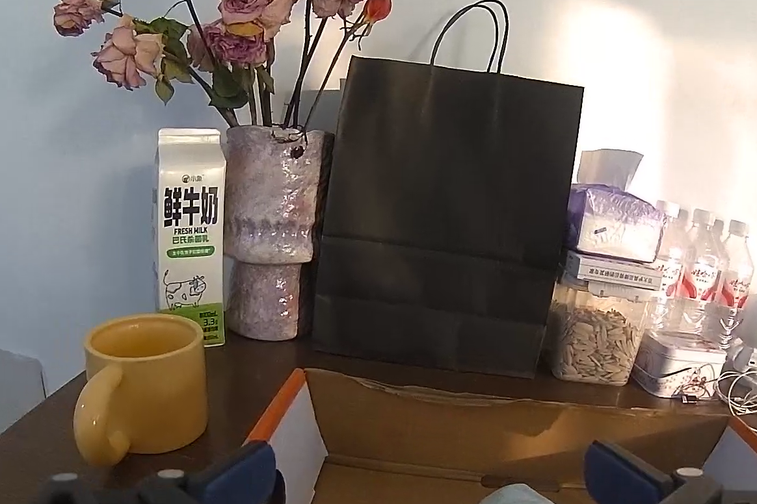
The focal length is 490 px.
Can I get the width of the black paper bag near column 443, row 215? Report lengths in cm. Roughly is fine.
Somewhere near 25 centimeters.

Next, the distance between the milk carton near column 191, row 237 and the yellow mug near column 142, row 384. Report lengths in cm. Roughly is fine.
They're about 21 centimeters apart.

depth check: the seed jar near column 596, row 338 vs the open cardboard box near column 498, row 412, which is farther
The more distant is the seed jar.

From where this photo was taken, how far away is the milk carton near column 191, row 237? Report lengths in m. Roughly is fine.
About 0.44 meters from the camera.

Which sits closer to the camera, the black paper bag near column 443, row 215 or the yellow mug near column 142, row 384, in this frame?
The yellow mug is the nearer one.

